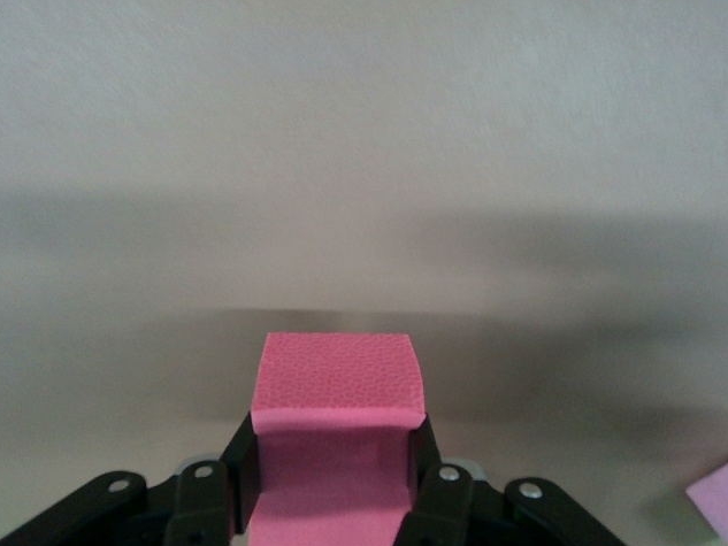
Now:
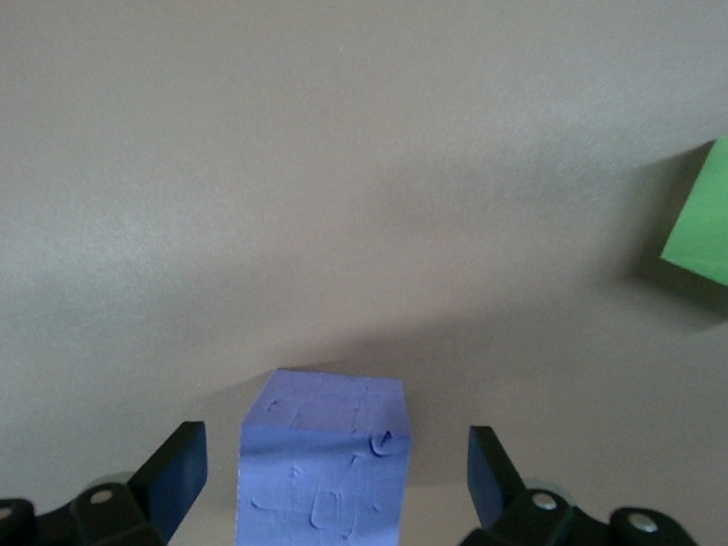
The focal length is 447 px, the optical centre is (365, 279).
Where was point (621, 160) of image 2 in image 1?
out of view
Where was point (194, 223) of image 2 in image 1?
out of view
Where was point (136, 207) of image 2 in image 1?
out of view
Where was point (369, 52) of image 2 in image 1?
out of view
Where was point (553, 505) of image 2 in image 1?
on the gripper
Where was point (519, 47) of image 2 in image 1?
out of view
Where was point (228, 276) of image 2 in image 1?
out of view
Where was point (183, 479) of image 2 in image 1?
on the gripper
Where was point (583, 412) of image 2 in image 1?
out of view
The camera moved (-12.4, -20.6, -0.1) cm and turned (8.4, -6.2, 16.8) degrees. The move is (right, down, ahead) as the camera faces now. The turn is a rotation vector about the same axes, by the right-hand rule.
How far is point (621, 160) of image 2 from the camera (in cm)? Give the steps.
Same point in image 1: out of view, so can't triangulate
Estimated depth ≈ 20.1 cm
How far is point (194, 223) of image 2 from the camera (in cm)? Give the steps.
Same point in image 1: out of view, so can't triangulate
Estimated depth ≈ 20.2 cm
